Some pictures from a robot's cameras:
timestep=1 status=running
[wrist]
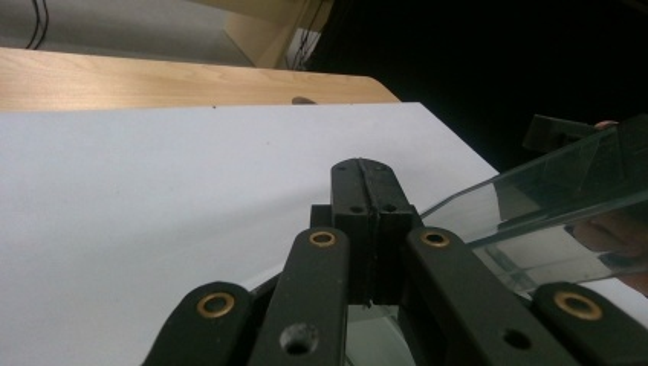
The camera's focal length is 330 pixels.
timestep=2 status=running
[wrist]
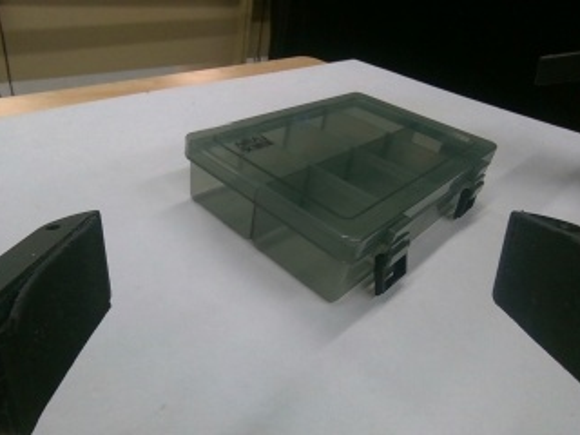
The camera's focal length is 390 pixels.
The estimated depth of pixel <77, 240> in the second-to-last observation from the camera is 0.159 metres.
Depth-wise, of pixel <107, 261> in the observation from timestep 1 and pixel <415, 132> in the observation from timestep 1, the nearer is pixel <107, 261> in the observation from timestep 1.
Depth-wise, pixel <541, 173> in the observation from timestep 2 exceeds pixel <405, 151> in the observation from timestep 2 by 0.101 metres.
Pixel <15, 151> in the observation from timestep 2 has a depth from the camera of 0.284 metres.
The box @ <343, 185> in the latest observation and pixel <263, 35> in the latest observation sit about 1.849 metres from each other.
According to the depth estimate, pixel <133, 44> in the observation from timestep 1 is 1.534 metres from the camera.
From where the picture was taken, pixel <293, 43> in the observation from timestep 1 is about 1.824 metres away.
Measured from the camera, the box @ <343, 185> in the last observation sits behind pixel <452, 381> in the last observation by 0.039 metres.
